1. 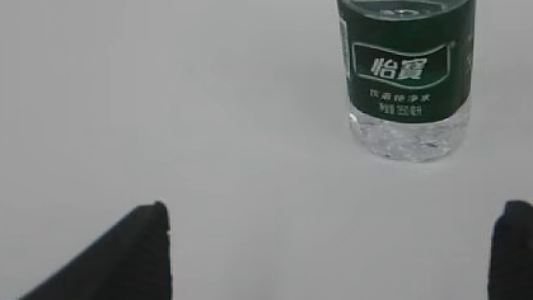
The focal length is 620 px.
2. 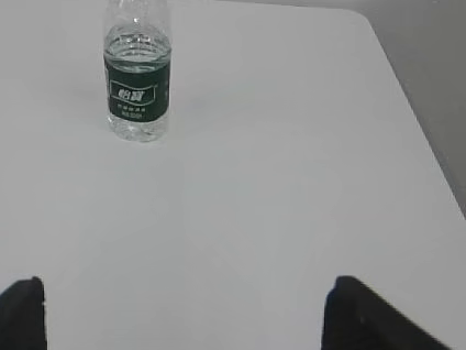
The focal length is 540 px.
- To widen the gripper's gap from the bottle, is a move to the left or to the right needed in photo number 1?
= left
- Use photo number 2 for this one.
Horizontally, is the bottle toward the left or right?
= left
